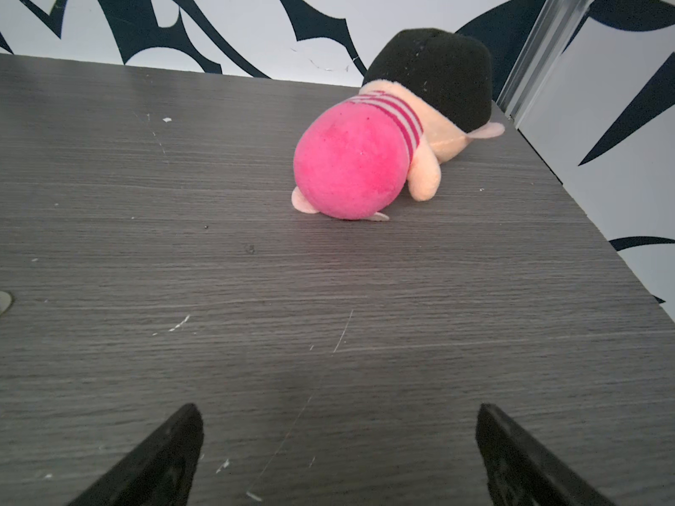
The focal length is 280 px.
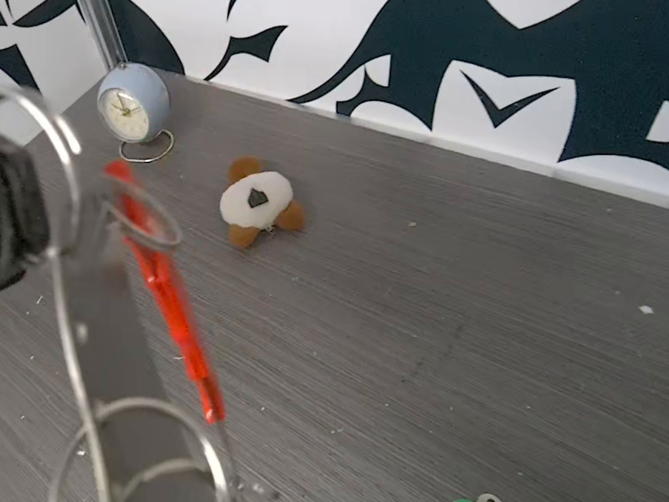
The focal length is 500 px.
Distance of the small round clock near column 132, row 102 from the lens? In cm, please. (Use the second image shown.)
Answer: 55.0
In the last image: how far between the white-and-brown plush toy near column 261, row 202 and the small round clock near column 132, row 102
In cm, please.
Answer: 20.8
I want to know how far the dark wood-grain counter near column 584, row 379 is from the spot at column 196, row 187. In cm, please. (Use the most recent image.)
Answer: 39.5
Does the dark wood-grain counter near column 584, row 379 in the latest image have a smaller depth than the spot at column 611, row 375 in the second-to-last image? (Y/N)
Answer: N.
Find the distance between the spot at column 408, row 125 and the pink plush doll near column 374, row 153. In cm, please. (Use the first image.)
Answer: 4.0
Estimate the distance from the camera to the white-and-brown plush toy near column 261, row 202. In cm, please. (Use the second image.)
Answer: 50.1
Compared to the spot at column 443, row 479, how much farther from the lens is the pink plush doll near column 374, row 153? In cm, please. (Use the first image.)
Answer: 4.7
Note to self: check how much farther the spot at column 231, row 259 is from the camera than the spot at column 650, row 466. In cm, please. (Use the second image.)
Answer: 11.0
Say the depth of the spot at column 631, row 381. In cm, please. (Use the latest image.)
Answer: 42.6
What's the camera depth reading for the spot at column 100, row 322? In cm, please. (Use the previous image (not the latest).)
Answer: 15.7
